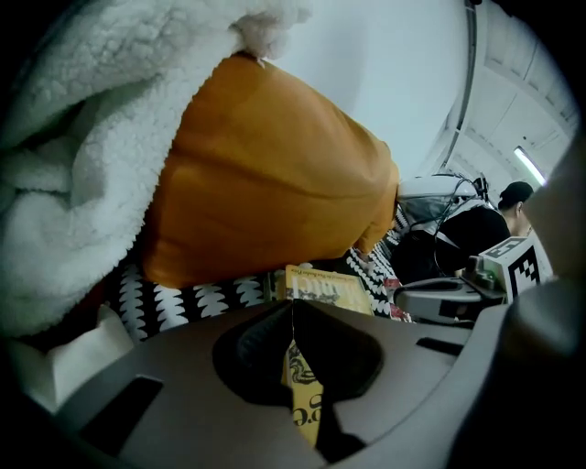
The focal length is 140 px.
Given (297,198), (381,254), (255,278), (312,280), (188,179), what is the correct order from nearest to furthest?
1. (188,179)
2. (297,198)
3. (312,280)
4. (255,278)
5. (381,254)

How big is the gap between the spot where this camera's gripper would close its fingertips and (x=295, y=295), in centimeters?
8.1

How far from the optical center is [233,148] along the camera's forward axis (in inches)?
4.17

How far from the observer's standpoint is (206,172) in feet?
0.356

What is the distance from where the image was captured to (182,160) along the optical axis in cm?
9.4

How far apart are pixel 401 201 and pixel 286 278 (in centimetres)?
67.4

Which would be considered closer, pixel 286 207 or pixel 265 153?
pixel 265 153

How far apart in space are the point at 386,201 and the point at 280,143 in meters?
0.583

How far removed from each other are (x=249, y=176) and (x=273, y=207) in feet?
0.151

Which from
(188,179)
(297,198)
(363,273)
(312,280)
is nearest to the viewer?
(188,179)

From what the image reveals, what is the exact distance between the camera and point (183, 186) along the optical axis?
10.5 cm

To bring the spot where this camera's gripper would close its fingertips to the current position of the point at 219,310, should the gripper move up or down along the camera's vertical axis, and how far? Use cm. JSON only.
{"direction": "down", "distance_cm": 7.1}

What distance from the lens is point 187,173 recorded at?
0.329ft

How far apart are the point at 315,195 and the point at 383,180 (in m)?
0.204

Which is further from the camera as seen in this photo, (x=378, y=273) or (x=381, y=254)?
(x=381, y=254)

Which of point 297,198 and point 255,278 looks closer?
point 297,198

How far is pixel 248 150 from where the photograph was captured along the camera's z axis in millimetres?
113

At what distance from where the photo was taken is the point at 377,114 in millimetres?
457

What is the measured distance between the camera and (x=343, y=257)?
431 millimetres

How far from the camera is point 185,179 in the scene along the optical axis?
0.334 ft

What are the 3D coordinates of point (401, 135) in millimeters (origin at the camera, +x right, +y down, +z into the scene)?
(718, -646, 654)

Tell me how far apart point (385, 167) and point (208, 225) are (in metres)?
0.365

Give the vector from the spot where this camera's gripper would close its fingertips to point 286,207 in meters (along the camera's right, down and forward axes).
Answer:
(-0.016, -0.085, 0.057)

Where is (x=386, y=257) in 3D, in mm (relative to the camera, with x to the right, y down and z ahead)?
(513, 136, 660)

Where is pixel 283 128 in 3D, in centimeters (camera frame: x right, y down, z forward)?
(-0.9, -10.4, 11.9)

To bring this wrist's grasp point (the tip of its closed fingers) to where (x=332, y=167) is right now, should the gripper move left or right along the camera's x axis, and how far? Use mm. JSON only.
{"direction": "right", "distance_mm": 46}

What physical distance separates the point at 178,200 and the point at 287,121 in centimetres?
13.3
